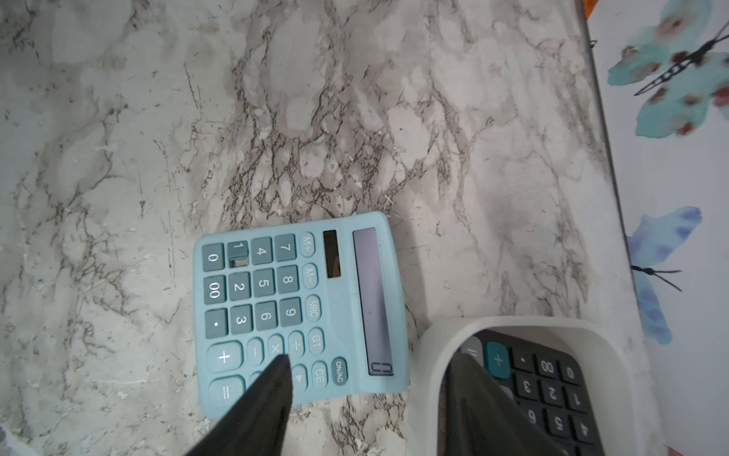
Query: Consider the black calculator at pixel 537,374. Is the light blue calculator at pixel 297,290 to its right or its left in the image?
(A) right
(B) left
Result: B
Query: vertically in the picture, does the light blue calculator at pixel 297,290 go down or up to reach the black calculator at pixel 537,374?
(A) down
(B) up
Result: A
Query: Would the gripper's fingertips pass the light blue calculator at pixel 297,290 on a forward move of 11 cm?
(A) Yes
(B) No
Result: A
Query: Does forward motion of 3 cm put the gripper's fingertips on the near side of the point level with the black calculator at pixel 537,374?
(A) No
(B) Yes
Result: B
